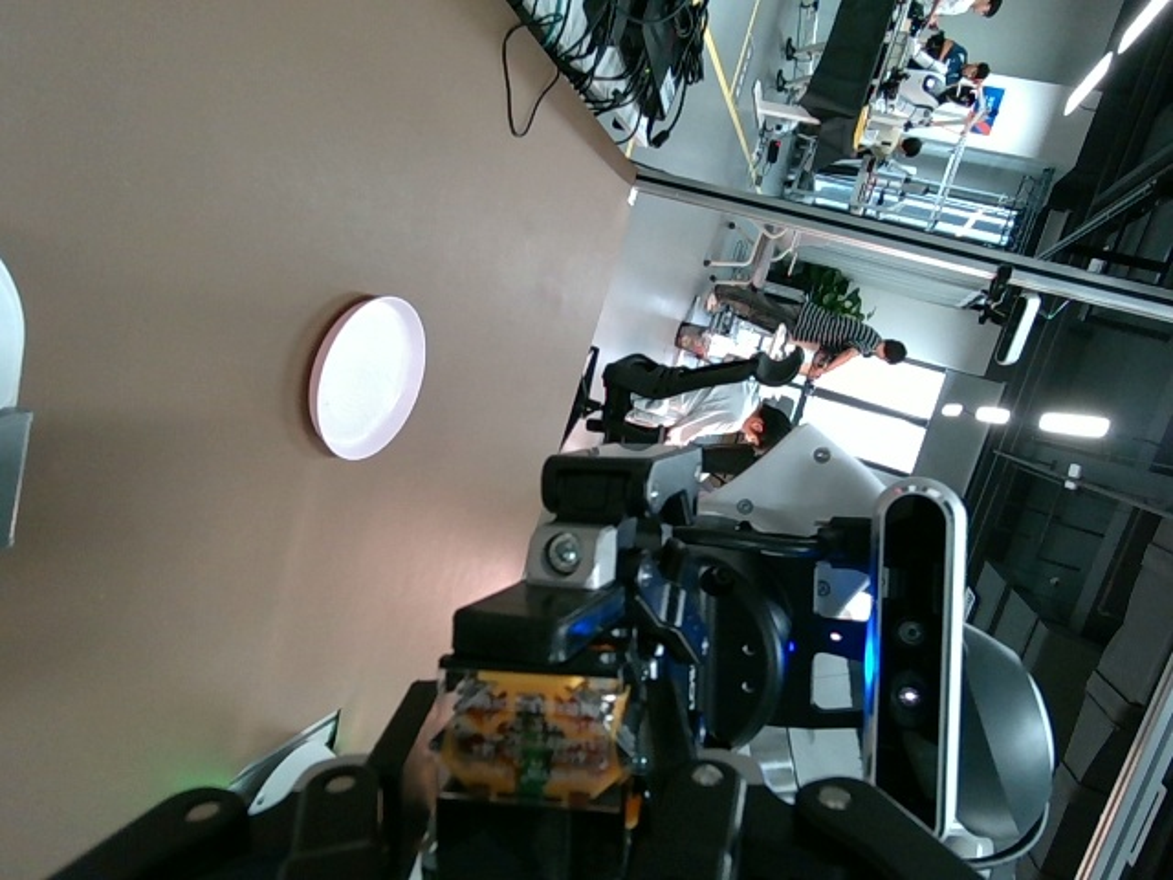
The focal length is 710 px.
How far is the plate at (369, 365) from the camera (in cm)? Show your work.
Real span ≈ 18.6 cm
Opposite edges: (346, 459), (386, 297)
Apparent span = sqrt((386 - 346)^2 + (459 - 297)^2) = 167 px
Distance from the camera = focal length * real span / apparent span = 710 * 18.6 / 167 = 79.1 cm
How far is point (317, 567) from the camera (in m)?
0.83
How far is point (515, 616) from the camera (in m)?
0.13
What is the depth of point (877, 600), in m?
0.23
